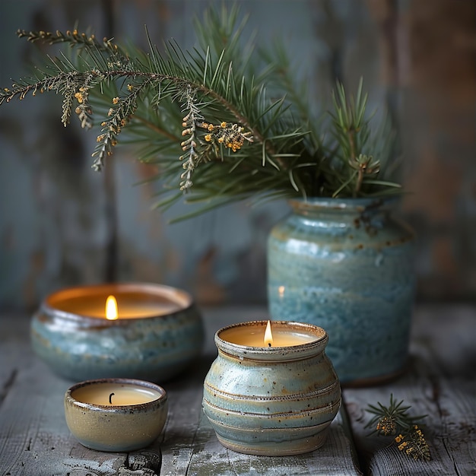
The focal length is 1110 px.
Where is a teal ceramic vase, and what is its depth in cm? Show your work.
Pixel: (347, 282)
Opposite edges: (312, 200), (388, 378)
Apparent size = sqrt((388 - 312)**2 + (378 - 200)**2) = 194 px
Real size ~ 15.8 cm
Distance = focal length * real size / apparent size = 1110 * 15.8 / 194 = 90.4 cm
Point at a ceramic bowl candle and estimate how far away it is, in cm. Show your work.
Pixel: (120, 340)
Opposite edges: (30, 332), (202, 331)
Apparent size = sqrt((202 - 30)**2 + (332 - 331)**2) = 172 px
Real size ~ 14.0 cm
Distance = focal length * real size / apparent size = 1110 * 14.0 / 172 = 90.3 cm
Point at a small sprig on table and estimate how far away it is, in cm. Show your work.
Pixel: (400, 428)
Opposite edges: (369, 404), (430, 457)
Apparent size = sqrt((430 - 369)**2 + (457 - 404)**2) = 81 px
Real size ~ 5.9 cm
Distance = focal length * real size / apparent size = 1110 * 5.9 / 81 = 80.9 cm
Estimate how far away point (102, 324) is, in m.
0.90
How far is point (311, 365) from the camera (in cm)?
77.8
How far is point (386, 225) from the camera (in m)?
0.92
